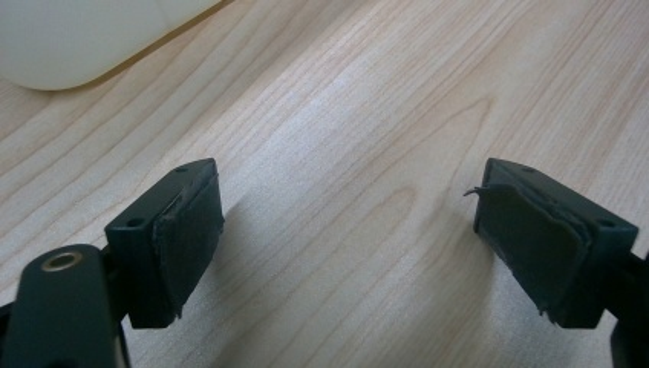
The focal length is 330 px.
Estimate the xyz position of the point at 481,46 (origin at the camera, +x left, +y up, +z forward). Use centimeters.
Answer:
(-6.3, 5.5, 13.3)

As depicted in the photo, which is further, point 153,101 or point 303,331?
point 153,101

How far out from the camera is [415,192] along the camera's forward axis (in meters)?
0.107

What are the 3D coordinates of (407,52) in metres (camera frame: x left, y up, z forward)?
(-0.033, 0.052, 0.132)

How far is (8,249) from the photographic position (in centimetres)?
9.9

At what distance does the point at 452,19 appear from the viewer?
140 millimetres

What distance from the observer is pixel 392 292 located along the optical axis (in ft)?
0.308

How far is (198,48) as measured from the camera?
133 mm

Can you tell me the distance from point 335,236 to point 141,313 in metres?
0.055

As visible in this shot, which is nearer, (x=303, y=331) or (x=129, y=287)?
(x=129, y=287)

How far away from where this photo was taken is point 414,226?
0.335 feet

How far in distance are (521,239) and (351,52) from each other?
0.310 feet

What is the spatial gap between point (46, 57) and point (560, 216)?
16.0cm

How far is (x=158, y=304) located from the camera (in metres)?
0.062

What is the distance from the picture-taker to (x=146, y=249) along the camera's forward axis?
5.9 centimetres

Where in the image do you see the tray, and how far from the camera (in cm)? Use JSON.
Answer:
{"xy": [84, 39], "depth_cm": 11.5}

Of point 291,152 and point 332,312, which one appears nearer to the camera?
point 332,312

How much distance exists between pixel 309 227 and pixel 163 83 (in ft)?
0.262
